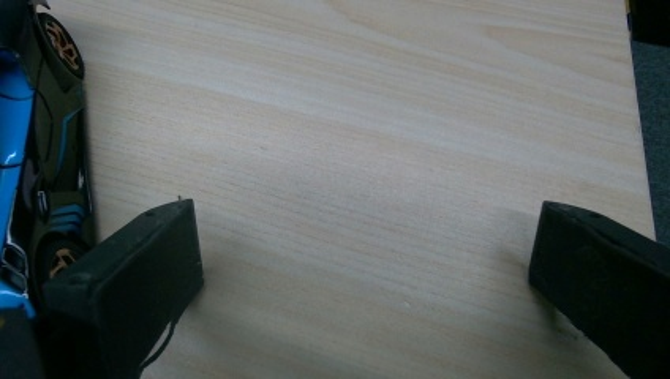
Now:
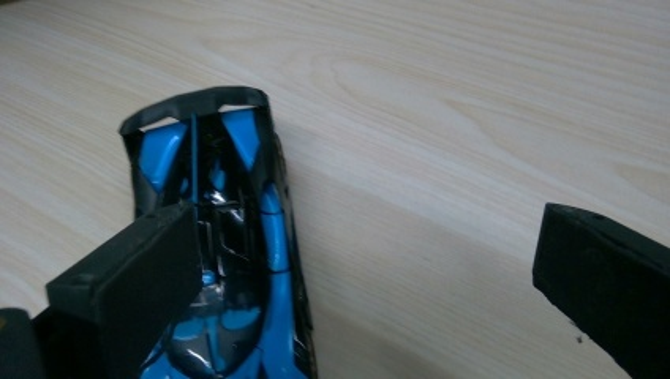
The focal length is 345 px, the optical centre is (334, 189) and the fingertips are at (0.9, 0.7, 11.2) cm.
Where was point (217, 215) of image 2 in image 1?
out of view
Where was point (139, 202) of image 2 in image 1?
out of view
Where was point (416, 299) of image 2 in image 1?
[247, 195]
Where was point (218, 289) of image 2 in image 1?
out of view
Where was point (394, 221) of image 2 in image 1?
[222, 111]
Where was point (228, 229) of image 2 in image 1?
out of view
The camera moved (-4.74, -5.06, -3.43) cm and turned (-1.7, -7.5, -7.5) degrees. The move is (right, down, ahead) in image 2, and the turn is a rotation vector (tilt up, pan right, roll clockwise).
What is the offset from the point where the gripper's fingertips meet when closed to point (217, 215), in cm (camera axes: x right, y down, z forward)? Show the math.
Match in image 1: out of view, so can't triangulate
Depth by eye ≈ 13.6 cm
Right of the camera = (x − centre x) × depth ÷ focal length = (217 − 334) × 13.6 ÷ 345 = -4.6 cm
Down from the camera = (y − centre y) × depth ÷ focal length = (215 − 189) × 13.6 ÷ 345 = 1.0 cm
Offset = (right, down, depth) − fingertips = (-4.6, 1.0, 13.6) − (0.9, 0.7, 11.2) = (-5.5, 0.3, 2.4) cm
Is that point where the fingertips would close? no
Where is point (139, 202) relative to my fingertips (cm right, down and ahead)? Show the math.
Match in image 1: out of view, so can't triangulate
Depth by eye ≈ 13.7 cm
Right of the camera = (x − centre x) × depth ÷ focal length = (139 − 334) × 13.7 ÷ 345 = -7.7 cm
Down from the camera = (y − centre y) × depth ÷ focal length = (202 − 189) × 13.7 ÷ 345 = 0.5 cm
Offset = (right, down, depth) − fingertips = (-7.7, 0.5, 13.7) − (0.9, 0.7, 11.2) = (-8.6, -0.2, 2.5) cm
Is that point where the fingertips would close? no
